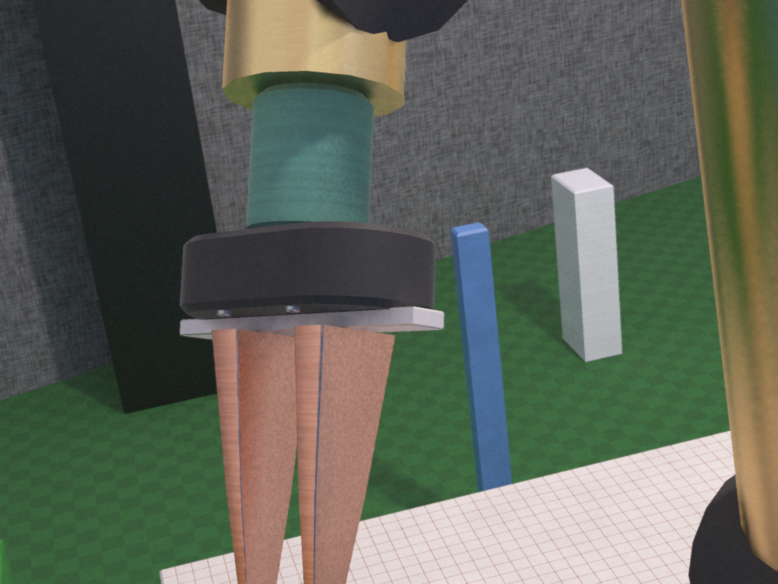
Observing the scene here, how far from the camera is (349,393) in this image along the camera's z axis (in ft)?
1.464

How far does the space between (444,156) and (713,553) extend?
2.669 meters

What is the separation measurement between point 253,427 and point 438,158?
9.413 feet

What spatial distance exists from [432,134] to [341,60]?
9.340 feet

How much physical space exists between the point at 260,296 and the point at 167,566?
1.906 metres

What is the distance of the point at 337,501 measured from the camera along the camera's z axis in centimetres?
44.4

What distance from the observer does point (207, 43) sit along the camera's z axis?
2924 millimetres

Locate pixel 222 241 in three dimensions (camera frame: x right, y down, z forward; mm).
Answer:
(-57, -17, 456)

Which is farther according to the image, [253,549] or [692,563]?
[692,563]

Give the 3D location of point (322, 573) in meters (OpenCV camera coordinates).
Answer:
(-0.022, 0.094, 0.441)

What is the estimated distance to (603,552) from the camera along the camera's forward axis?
0.915 metres

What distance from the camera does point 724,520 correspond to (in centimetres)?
68.5

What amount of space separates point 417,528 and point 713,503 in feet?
1.045

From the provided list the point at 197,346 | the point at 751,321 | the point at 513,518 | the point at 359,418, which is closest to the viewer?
the point at 359,418

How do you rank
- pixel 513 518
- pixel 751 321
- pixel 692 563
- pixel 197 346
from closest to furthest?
pixel 751 321, pixel 692 563, pixel 513 518, pixel 197 346

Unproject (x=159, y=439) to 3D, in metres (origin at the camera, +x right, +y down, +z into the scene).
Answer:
(-0.465, 0.300, 2.679)

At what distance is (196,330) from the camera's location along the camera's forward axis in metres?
0.493

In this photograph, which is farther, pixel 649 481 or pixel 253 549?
pixel 649 481

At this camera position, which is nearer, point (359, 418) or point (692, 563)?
point (359, 418)

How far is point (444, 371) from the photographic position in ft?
9.220

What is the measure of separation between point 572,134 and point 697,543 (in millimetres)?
2863

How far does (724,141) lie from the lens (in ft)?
1.820

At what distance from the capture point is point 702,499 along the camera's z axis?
3.150 ft
